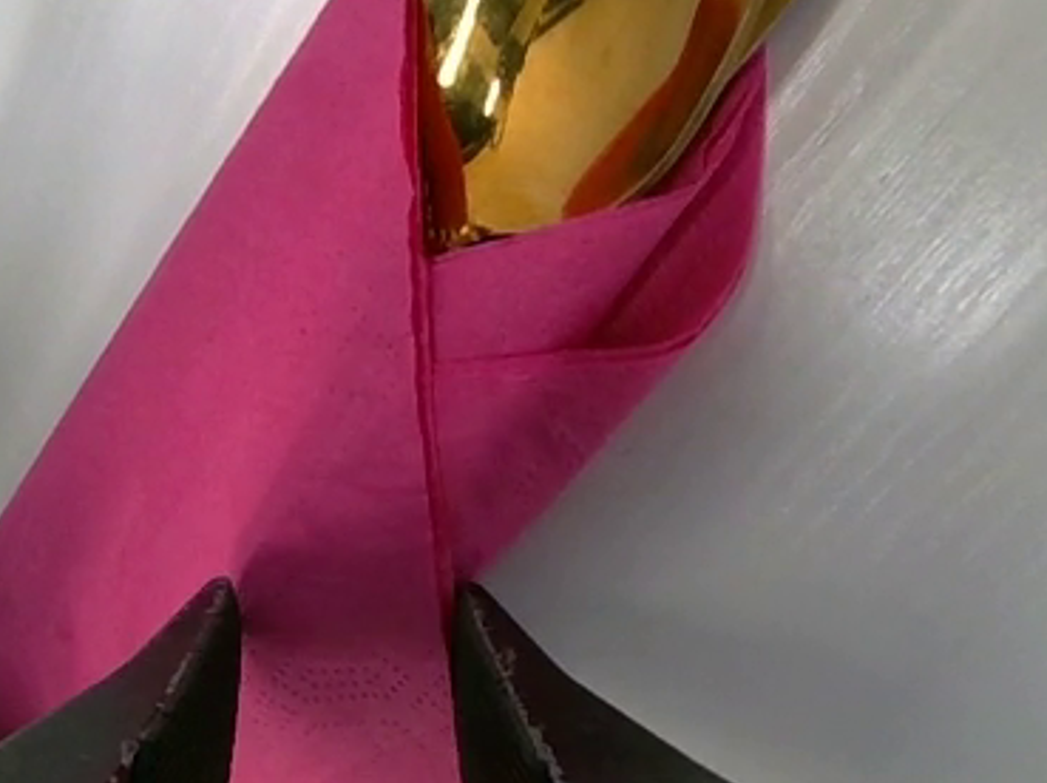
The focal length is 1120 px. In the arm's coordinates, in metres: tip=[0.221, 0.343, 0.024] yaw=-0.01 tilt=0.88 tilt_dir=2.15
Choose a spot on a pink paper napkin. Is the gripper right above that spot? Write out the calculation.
Pink paper napkin: at (324, 415)
Where the gripper would land: (343, 612)
Error right in the picture ≈ 0.002 m
Error up in the picture ≈ 0.028 m
Picture right, in the arm's axes = (cos(yaw), sin(yaw)) = (cos(-0.01), sin(-0.01)) = (1.000, -0.010)
Picture up, in the arm's axes = (-sin(yaw), cos(yaw)) = (0.010, 1.000)
Move = error right × picture right + error up × picture up = 0.002 × (1.000, -0.010) + 0.028 × (0.010, 1.000) = (0.002, 0.028) m
New position = tip + move = (0.221, 0.343) + (0.002, 0.028) = (0.223, 0.371) m
Distance to move = √(0.002² + 0.028²) = 0.028 m
Lined up (within 0.02 m)? 0.028 ≥ 0.02, so no
